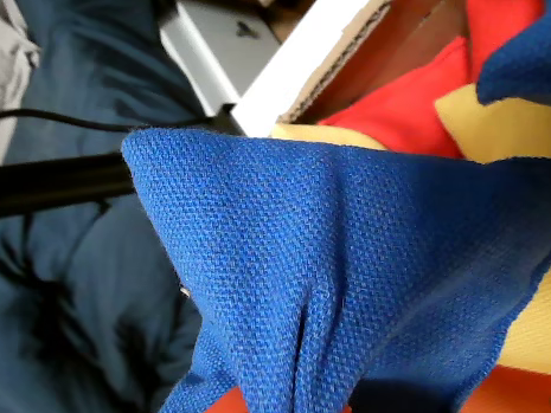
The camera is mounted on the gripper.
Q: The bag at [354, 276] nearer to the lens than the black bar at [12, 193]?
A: Yes
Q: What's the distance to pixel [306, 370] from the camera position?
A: Maybe 6.9 centimeters.
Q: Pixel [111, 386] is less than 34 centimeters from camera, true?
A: No
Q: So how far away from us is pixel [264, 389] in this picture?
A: 7.0 centimeters.
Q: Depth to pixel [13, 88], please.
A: 64.9 centimeters, roughly.
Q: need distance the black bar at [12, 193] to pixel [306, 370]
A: My estimate is 17.7 centimeters.
